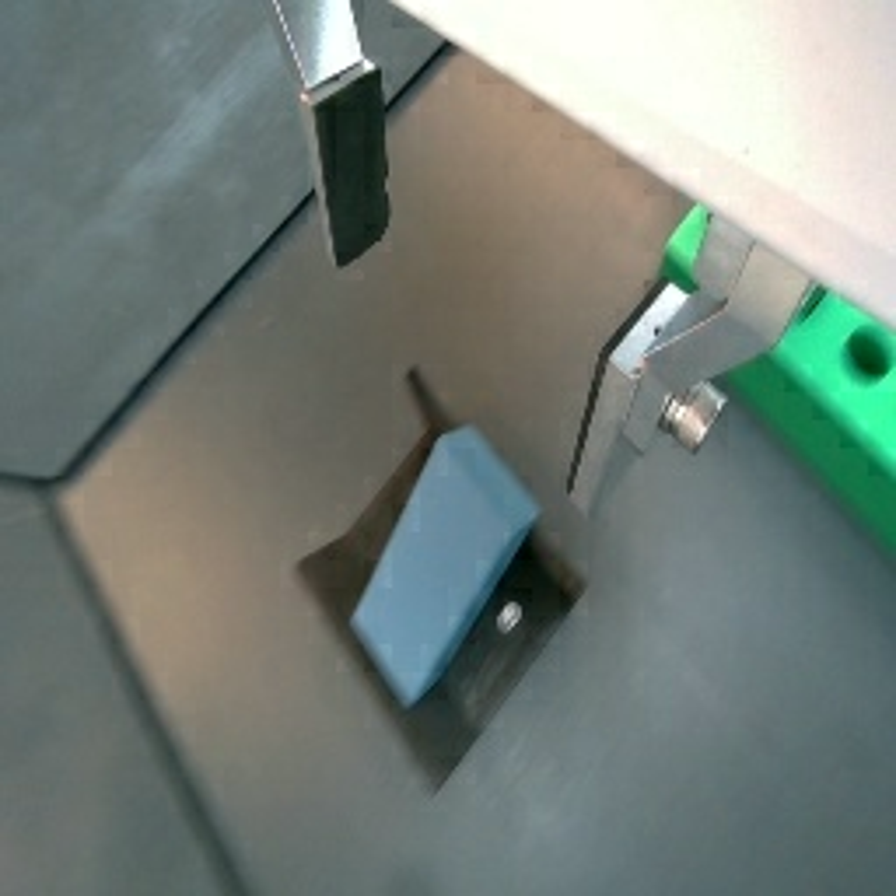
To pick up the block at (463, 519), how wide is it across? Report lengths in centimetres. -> roughly 5.5 centimetres
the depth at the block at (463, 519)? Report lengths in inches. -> Approximately 10.0 inches.
